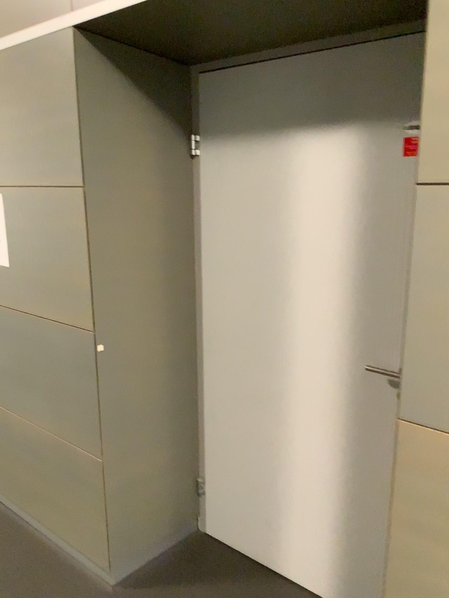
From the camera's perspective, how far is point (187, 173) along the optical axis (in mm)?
1966

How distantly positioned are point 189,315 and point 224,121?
0.79m

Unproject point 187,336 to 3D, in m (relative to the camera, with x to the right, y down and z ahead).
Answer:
(-0.15, 0.19, 2.11)

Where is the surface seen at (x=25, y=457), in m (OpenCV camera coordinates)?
(-0.93, 0.78, 2.33)

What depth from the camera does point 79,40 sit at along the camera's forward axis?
5.20 feet

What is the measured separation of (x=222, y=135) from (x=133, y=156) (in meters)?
0.35

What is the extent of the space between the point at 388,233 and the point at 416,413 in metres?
0.65

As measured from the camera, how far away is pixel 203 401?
2.19 meters

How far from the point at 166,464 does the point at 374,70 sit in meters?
1.71

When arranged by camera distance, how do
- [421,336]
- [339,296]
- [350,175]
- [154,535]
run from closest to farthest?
[421,336] < [350,175] < [339,296] < [154,535]

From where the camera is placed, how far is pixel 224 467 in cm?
218

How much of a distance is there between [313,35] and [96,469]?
5.68 ft

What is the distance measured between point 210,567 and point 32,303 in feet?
4.41

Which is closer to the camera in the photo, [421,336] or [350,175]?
[421,336]

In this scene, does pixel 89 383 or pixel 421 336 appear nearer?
pixel 421 336

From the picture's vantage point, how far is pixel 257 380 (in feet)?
6.48

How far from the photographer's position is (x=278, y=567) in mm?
2070

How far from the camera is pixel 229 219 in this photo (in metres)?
1.93

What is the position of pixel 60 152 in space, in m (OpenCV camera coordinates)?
(-0.56, -0.49, 1.72)

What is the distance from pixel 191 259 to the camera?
206 cm

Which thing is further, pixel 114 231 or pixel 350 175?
pixel 114 231

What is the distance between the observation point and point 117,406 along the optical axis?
6.30 feet

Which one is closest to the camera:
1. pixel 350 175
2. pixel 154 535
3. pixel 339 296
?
pixel 350 175
